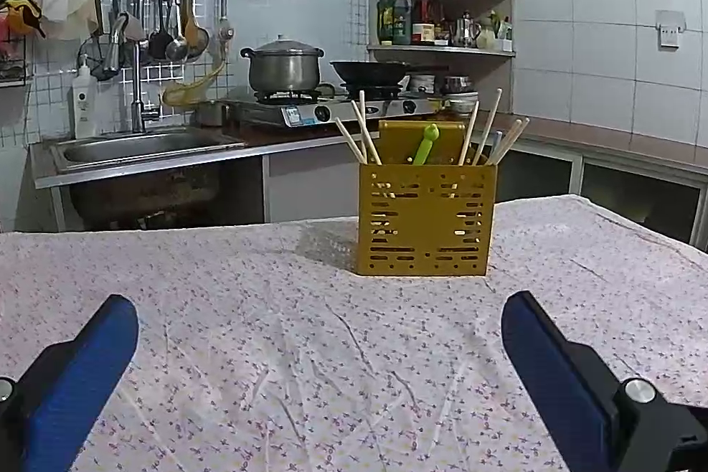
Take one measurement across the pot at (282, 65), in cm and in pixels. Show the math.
Real span ≈ 23.3 cm
Edge pixels: (249, 66), (319, 62)
Span in the image = √((319 - 249)² + (66 - 62)²) = 70 px
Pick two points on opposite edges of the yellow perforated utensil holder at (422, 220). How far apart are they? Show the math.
Real span ≈ 14.9 cm
Edge pixels: (358, 219), (492, 221)
Span in the image = √((492 - 358)² + (221 - 219)²) = 134 px
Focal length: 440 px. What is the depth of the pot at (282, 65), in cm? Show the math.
Depth = focal length × real span / span in the image = 440 × 23.3 / 70 = 146.5 cm
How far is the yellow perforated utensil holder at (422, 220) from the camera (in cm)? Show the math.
Depth = focal length × real span / span in the image = 440 × 14.9 / 134 = 48.9 cm
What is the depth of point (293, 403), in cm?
28.8
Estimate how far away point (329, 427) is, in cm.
26.3
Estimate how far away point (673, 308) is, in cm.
34.6
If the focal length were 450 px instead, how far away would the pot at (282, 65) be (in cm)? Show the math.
Depth = focal length × real span / span in the image = 450 × 23.3 / 70 = 149.8 cm
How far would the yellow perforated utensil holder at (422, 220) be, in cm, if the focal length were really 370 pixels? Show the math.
Depth = focal length × real span / span in the image = 370 × 14.9 / 134 = 41.1 cm
